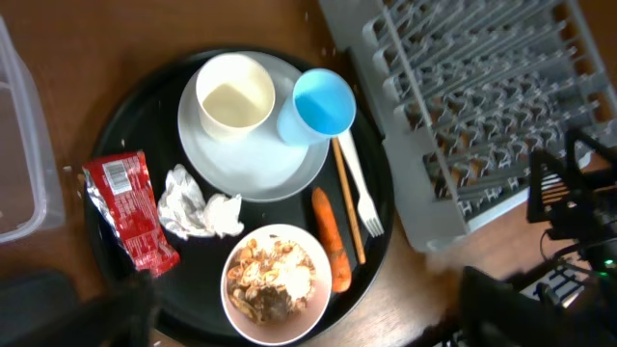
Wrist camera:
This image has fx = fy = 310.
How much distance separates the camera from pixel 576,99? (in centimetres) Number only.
62.4
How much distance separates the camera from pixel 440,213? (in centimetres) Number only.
39.7
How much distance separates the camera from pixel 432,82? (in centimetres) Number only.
51.8
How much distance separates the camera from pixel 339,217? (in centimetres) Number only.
41.8
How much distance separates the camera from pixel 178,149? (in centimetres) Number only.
35.5
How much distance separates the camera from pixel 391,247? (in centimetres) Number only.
44.4
